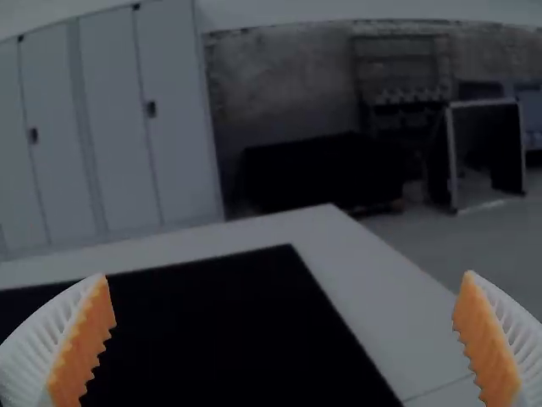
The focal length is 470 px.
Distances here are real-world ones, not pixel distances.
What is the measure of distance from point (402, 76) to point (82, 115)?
2.930m

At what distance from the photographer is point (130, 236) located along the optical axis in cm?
361.1

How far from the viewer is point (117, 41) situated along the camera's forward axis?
10.404 ft

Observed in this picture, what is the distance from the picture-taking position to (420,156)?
164.14 inches

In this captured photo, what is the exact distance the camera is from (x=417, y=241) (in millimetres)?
2887

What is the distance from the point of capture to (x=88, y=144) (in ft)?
11.000

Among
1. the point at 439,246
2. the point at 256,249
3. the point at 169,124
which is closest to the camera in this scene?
the point at 256,249

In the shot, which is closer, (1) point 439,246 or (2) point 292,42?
(1) point 439,246

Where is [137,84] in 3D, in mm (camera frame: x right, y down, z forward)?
(-1060, -970, 3304)

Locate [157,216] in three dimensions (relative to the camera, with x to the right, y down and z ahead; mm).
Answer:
(-943, 35, 3621)

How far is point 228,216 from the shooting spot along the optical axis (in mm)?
3812

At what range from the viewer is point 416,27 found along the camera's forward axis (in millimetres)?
4125

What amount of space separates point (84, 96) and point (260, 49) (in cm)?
160.2

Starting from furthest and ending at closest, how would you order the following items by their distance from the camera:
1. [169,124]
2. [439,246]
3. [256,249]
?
[169,124], [439,246], [256,249]

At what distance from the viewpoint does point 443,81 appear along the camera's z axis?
14.001ft

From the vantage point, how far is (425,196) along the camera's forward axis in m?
3.596

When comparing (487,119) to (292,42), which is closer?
(487,119)

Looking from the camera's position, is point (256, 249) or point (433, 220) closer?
point (256, 249)

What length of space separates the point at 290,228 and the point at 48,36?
3.036m

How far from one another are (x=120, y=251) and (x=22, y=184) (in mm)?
2858

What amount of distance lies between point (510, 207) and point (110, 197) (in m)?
3.142

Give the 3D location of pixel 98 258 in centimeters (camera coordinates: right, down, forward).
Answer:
(-41.7, 10.7, 102.1)

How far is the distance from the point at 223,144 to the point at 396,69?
1.796 meters
